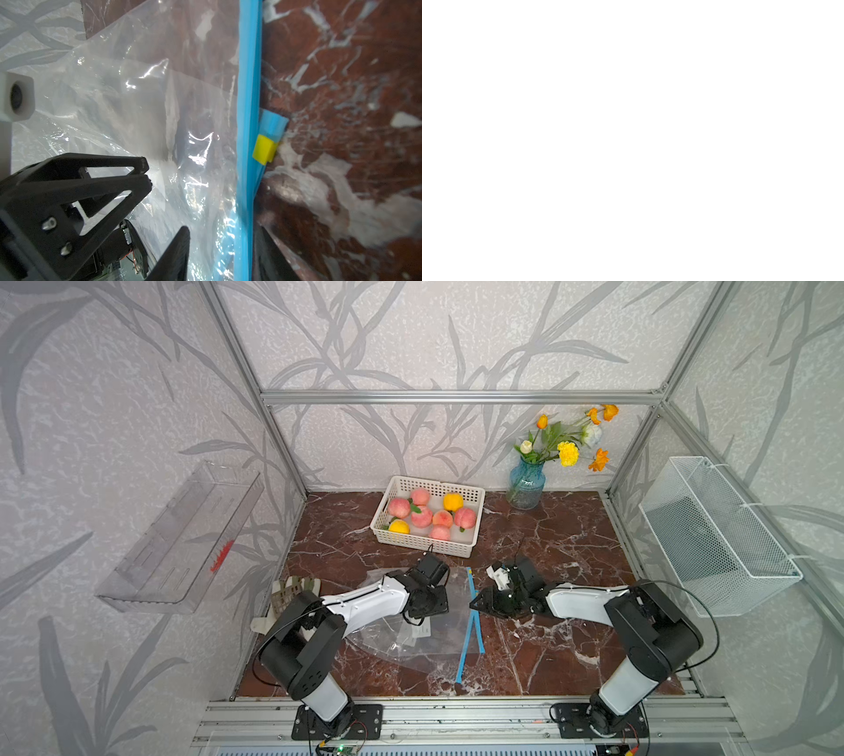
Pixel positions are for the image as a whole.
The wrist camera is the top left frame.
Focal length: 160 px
| left or right the yellow slider located at 264,149 | Right |
| Aim at the yellow slider located at 264,149 image vertical direction | Up |
